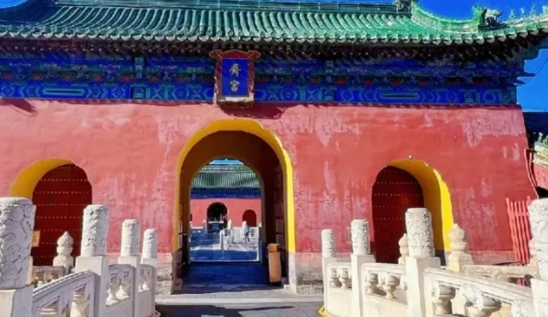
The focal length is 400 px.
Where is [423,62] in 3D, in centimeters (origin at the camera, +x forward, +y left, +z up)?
(996, -353, 228)

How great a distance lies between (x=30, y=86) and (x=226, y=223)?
20547 mm

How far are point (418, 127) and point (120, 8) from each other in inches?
364

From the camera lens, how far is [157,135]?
8.97 meters

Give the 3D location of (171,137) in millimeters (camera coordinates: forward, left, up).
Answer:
(9005, 2341, 480)

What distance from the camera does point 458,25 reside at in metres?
10.3

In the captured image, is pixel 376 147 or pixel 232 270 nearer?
pixel 376 147

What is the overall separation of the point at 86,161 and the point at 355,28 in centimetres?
807

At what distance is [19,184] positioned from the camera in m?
8.57

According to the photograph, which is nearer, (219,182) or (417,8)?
(417,8)

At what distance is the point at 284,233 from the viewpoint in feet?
33.7

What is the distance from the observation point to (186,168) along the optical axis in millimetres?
12319

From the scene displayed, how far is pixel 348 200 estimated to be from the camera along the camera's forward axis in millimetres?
9146

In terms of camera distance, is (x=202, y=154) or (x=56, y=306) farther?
(x=202, y=154)

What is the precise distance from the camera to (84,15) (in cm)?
1132

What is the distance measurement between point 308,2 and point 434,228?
7674 mm

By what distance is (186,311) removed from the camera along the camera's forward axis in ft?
23.2

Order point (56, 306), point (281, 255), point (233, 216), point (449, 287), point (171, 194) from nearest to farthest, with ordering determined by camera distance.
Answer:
point (56, 306) → point (449, 287) → point (171, 194) → point (281, 255) → point (233, 216)

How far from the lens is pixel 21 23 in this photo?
9.45 meters

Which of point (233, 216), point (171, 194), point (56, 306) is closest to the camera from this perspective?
point (56, 306)

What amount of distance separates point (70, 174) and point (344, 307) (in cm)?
735

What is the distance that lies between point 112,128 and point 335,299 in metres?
5.93

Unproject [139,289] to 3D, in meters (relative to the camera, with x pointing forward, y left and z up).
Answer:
(5.89, 2.02, -1.97)
